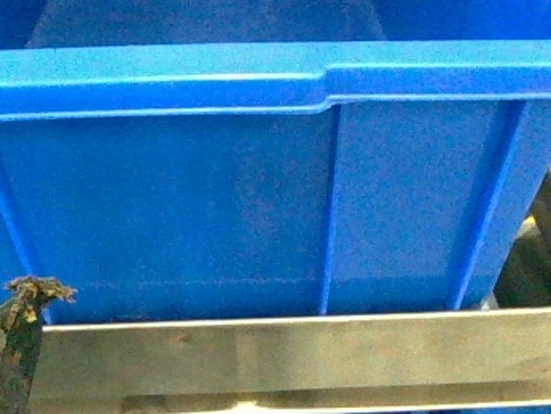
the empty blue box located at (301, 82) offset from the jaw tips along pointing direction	4.6 in
